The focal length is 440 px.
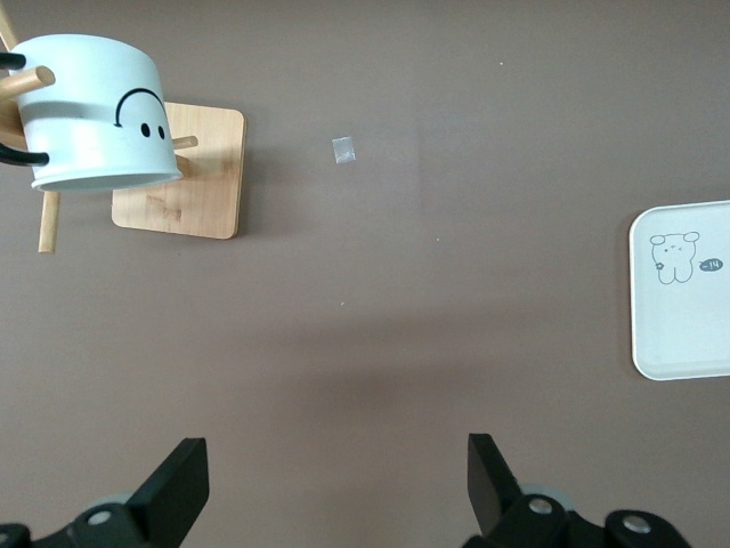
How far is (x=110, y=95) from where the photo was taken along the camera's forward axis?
0.913ft

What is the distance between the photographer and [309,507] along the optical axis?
60.4 cm

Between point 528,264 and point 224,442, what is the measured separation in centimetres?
46.7

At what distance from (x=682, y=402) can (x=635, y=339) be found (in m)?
0.108

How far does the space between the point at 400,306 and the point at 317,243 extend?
133mm

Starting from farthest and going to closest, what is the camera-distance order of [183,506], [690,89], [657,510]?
[657,510]
[690,89]
[183,506]

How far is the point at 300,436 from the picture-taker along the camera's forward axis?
1.946 feet

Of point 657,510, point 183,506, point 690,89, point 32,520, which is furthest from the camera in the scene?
point 32,520

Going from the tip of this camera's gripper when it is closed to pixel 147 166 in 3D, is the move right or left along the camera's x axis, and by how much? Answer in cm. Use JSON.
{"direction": "left", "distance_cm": 13.8}

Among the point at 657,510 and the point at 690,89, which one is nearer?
the point at 690,89

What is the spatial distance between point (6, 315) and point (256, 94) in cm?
45.0

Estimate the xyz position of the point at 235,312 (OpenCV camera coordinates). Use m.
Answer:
(-0.174, 0.043, 0.578)

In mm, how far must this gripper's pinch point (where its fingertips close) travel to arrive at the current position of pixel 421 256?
413

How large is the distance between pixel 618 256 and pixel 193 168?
0.543m

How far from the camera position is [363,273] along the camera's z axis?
0.565 metres

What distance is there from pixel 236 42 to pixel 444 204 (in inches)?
12.77

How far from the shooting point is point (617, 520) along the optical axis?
0.098 meters

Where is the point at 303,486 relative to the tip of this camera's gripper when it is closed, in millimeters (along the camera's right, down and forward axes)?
(-78, 222, 437)

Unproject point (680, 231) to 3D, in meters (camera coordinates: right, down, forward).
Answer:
(0.384, -0.059, 0.539)

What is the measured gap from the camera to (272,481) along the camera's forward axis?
60.2 centimetres

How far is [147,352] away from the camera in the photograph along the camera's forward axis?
1.932 feet

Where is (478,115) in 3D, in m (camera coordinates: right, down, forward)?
(0.134, -0.199, 0.537)

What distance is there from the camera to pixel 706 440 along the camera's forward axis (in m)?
0.570

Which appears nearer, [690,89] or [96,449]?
[690,89]

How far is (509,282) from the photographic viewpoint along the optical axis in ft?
1.832

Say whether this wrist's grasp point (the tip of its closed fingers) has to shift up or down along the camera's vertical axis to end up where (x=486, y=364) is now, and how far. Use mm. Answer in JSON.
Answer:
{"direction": "down", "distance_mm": 49}
